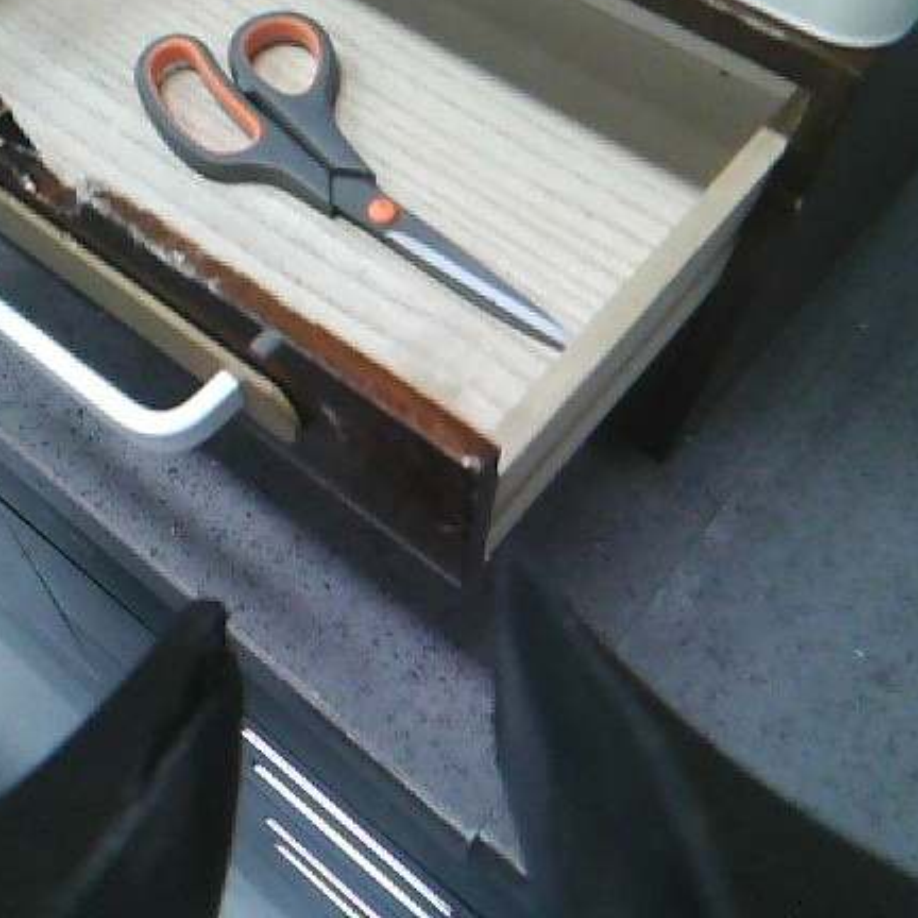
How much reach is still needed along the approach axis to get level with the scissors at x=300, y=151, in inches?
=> Looks like 11 in.
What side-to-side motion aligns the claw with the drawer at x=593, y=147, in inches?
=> Close to 3 in to the right.
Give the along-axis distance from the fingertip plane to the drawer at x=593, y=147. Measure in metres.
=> I'd say 0.29 m.
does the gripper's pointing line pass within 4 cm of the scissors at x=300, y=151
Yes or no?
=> yes
